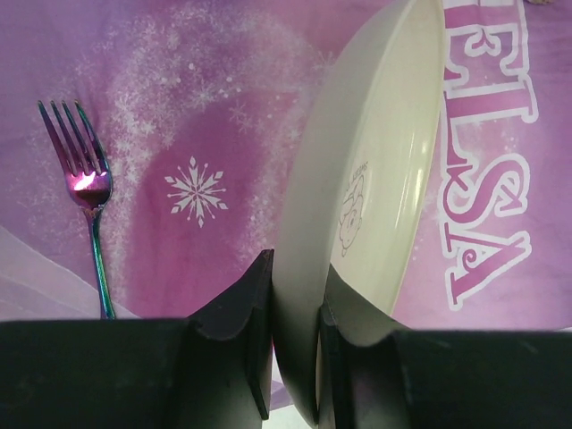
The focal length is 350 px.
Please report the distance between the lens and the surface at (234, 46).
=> Roughly 0.215 m from the viewpoint.
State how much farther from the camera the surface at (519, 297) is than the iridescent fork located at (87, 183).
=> I'd say 0.077 m.
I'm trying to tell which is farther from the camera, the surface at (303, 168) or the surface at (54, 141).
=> The more distant is the surface at (54, 141).
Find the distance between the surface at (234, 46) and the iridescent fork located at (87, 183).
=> Around 0.124 m, point to point.
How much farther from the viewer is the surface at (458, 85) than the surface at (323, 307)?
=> Roughly 0.158 m farther from the camera.
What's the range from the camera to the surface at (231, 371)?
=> The camera is 0.053 m from the surface at (231, 371).
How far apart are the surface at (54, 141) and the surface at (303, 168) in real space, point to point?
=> 0.187 m or so.
